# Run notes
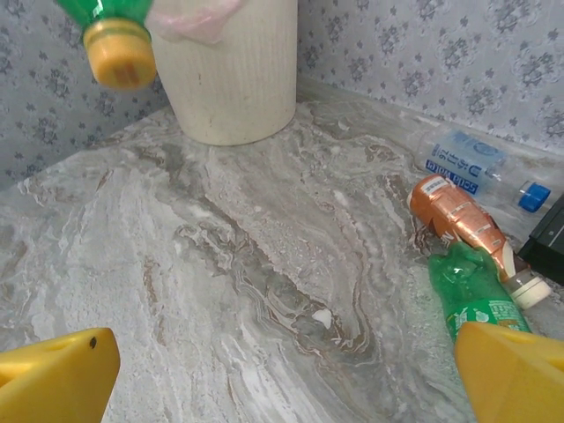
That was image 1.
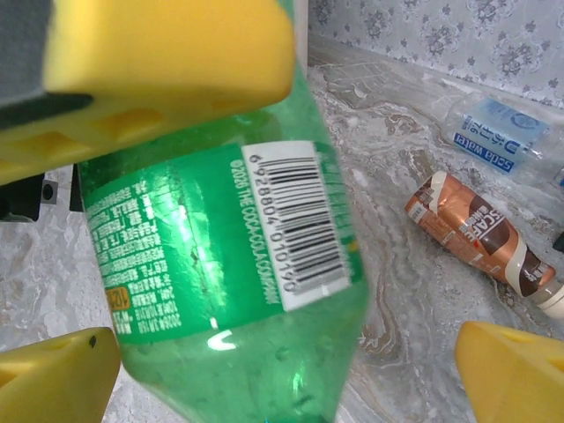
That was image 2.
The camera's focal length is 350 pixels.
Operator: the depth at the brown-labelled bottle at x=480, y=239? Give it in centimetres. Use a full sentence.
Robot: The scene depth at the brown-labelled bottle at x=480, y=239 is 31.0 cm.
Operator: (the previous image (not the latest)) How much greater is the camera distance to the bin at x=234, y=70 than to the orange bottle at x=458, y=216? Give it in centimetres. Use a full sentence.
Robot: Subtracting the depth of the orange bottle at x=458, y=216 from that of the bin at x=234, y=70 gives 11.9 cm.
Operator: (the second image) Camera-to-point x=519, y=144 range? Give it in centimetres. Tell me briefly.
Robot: Along the camera's viewing axis, point x=519, y=144 is 37.2 cm out.
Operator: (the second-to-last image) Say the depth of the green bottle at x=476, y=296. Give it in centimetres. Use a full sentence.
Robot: The green bottle at x=476, y=296 appears at a camera distance of 29.5 cm.
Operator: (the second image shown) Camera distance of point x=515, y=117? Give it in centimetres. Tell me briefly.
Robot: The camera's distance to point x=515, y=117 comes out to 38.9 cm.
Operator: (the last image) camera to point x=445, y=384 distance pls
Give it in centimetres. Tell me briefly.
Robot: The distance between the lens and point x=445, y=384 is 28.8 cm.
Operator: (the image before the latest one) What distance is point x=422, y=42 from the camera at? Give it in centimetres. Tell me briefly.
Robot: The scene depth at point x=422, y=42 is 56.6 cm.
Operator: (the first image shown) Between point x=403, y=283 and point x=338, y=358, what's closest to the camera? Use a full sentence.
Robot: Comparing how far point x=403, y=283 and point x=338, y=358 are from the camera, the nearer is point x=338, y=358.
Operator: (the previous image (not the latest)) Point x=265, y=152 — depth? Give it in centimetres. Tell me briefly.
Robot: The camera is separated from point x=265, y=152 by 55.9 cm.
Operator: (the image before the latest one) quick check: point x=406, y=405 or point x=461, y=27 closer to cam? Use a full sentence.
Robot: Point x=406, y=405 and point x=461, y=27 differ in depth, and the closer of them is point x=406, y=405.
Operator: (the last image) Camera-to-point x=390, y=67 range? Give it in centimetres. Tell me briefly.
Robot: In camera coordinates, point x=390, y=67 has a depth of 57.5 cm.
